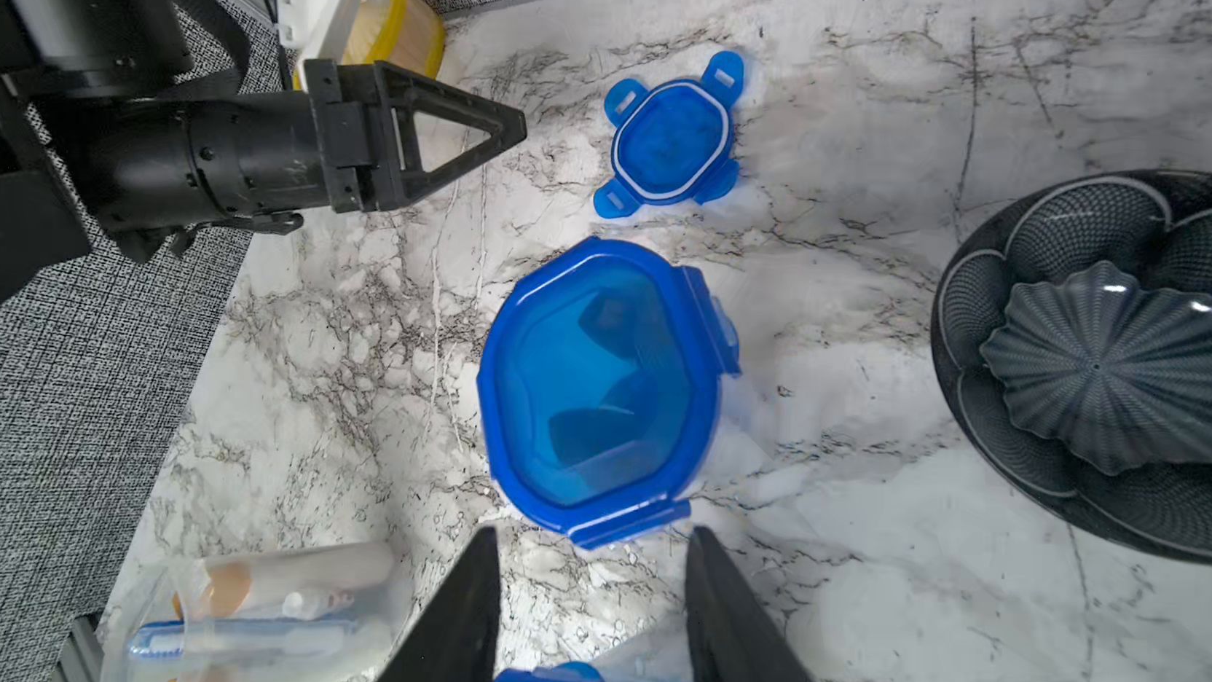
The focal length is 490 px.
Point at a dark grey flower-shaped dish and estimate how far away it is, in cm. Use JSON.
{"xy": [1124, 363], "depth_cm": 18.9}
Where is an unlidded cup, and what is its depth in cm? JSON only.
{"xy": [252, 628], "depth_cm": 26.4}
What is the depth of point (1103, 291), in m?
0.194
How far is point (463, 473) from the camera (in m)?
0.352
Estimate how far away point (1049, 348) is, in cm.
20.0
